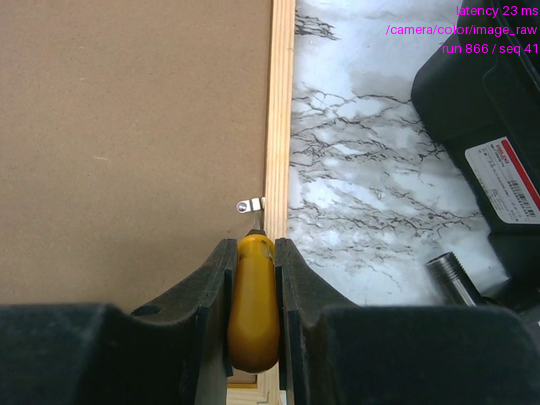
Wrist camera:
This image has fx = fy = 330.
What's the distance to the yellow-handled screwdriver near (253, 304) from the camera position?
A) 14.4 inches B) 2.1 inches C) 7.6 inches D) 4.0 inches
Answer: D)
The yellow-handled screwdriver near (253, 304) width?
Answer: 0.6 inches
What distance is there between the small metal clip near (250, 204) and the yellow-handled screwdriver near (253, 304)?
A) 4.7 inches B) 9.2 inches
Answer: A)
